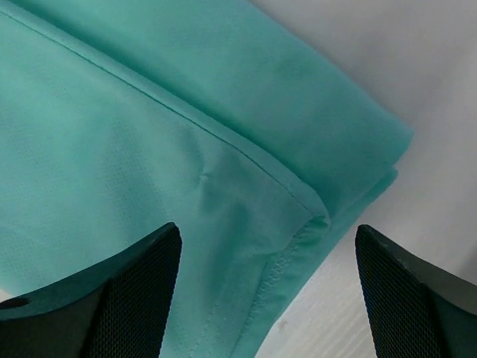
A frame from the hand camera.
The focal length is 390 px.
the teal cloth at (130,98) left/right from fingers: 5.7 cm to the left.
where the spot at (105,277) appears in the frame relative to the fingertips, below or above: Below.
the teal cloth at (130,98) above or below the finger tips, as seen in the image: Above.
